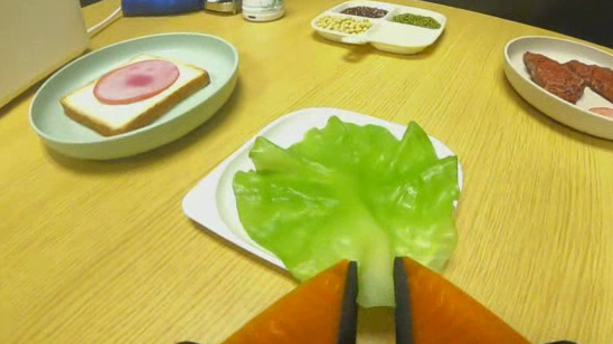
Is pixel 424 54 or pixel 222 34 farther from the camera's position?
pixel 222 34

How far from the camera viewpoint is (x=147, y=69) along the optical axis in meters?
0.35

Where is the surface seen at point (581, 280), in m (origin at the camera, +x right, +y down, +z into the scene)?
(0.158, 0.085, 0.167)

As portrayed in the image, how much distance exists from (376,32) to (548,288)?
0.38 m

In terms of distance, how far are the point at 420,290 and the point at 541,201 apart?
15.9 centimetres

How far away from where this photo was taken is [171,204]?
244 millimetres

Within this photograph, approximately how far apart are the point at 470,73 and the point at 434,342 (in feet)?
1.19

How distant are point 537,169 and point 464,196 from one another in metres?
0.07

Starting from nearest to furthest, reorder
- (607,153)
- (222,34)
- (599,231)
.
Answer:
1. (599,231)
2. (607,153)
3. (222,34)

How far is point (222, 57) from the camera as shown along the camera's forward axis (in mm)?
365

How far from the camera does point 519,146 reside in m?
0.27

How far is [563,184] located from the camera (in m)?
0.23

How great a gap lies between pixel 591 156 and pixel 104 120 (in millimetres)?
427

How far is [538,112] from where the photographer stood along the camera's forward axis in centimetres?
29.8

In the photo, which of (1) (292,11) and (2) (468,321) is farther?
(1) (292,11)

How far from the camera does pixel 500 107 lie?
0.31m

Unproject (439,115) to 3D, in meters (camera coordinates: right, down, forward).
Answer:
(0.117, -0.057, 0.306)

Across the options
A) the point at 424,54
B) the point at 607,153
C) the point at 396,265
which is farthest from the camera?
the point at 424,54

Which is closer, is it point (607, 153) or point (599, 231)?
point (599, 231)

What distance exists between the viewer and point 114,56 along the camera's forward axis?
0.39 metres

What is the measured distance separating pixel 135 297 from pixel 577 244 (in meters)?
0.28

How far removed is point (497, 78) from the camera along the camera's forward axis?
35.3 cm

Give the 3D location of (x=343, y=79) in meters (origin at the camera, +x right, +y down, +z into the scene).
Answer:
(0.037, -0.108, 0.362)
